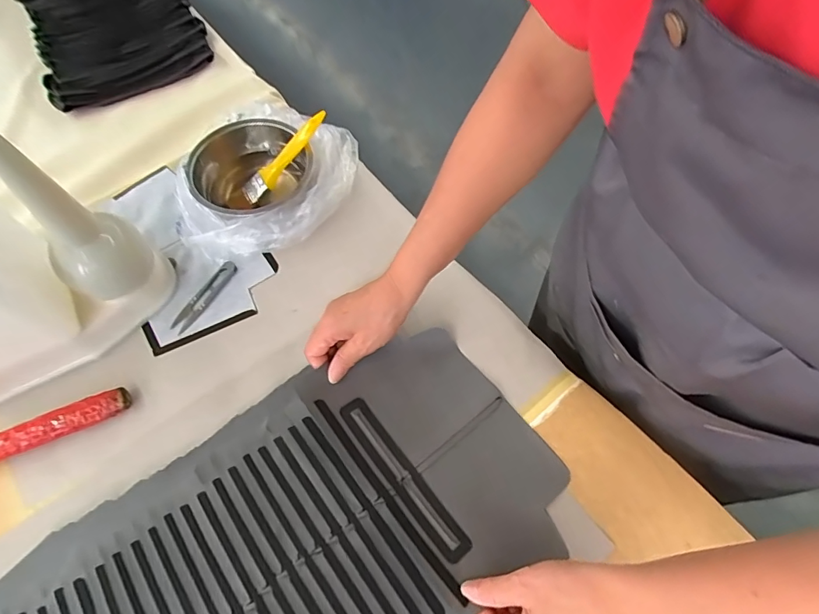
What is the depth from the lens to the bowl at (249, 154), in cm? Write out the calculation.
Edge pixels: (183, 167), (314, 167)
True span across the line of sight ≈ 16.7 cm
Apparent span = 314 - 183 = 131 px
Focal length ≈ 460 px
Depth = focal length · true span / apparent span = 460 · 16.7 / 131 = 58.6 cm
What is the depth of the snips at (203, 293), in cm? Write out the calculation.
Edge pixels: (233, 262), (172, 329)
True span across the line of sight ≈ 10.9 cm
Apparent span = √((233 - 172)² + (329 - 262)²) = 91 px
Depth = focal length · true span / apparent span = 460 · 10.9 / 91 = 55.1 cm
